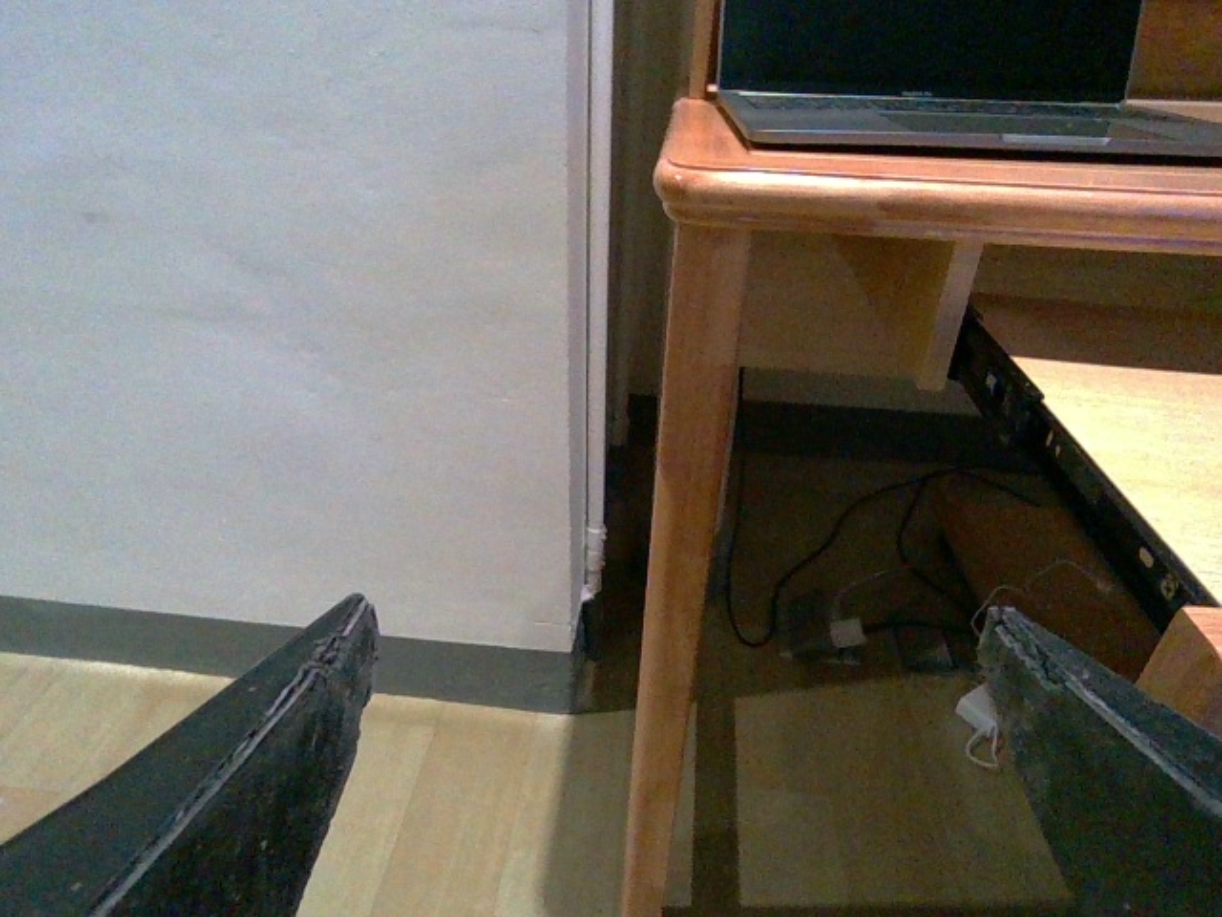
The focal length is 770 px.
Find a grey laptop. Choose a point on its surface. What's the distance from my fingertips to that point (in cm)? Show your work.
Where the fingertips would meet: at (676, 630), depth ≈ 10.2 cm
Grey laptop: at (881, 86), depth ≈ 55.5 cm
Forward = object depth - fingertip depth = 55.5 - 10.2 = 45.3 cm
Right of the fingertips ≈ 19.0 cm
Down from the fingertips ≈ -30.2 cm
Total distance = sqrt(forward^2 + right^2 + down^2) = sqrt(45.3^2 + 19.0^2 + (-30.2)^2) = 57.7 cm
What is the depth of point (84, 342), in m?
0.760
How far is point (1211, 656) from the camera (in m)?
0.179
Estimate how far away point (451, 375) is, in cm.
74.7
